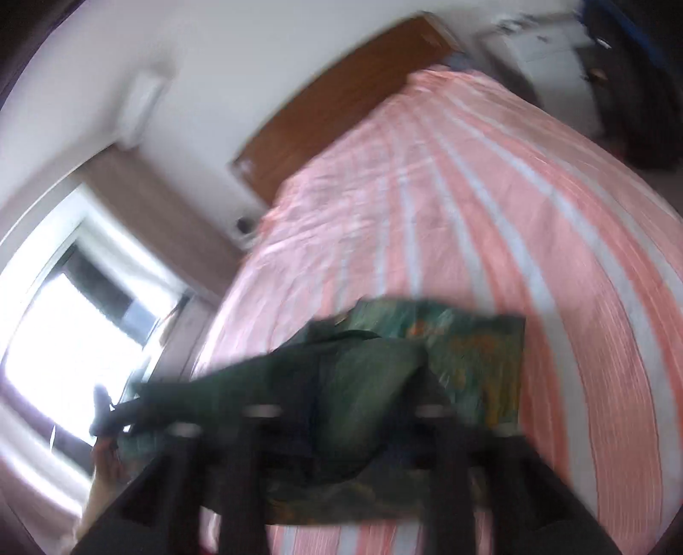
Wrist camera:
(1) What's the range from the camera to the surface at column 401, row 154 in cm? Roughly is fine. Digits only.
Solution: 94
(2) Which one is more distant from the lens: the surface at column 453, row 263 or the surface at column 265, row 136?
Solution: surface at column 265, row 136
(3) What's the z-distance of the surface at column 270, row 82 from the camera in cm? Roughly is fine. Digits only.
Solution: 134
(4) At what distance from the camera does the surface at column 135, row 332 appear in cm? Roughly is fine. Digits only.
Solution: 217
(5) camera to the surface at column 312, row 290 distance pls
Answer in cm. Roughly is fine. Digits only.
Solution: 70
